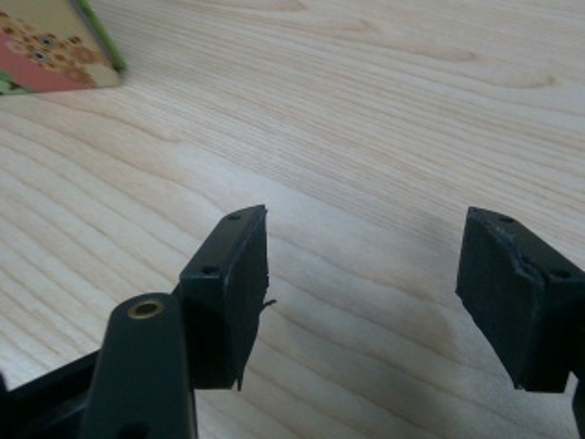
### How far does the spot at pixel (108, 260) lie from the point of view of this shot?
13.5 centimetres

### Between the spot at pixel (108, 260) and the spot at pixel (297, 132), what's the distance?
8.0 centimetres

### Is the spot at pixel (132, 74) nearer than 30 centimetres to the camera or not?
Yes

### What is the distance between the spot at pixel (390, 300) and the spot at pixel (364, 61), measured point to point?
10.7 centimetres

### Tell me how far into the scene the spot at pixel (364, 61) sits, measured from the camera.
17.0 centimetres

### Tell me: the spot at pixel (390, 300) or the spot at pixel (267, 44), which is nearer the camera?
The spot at pixel (390, 300)

### Estimate the camera's range to the spot at pixel (297, 132).
15.4 centimetres

### Q: distance between the spot at pixel (267, 44) and the spot at pixel (132, 74)?
6.1 centimetres

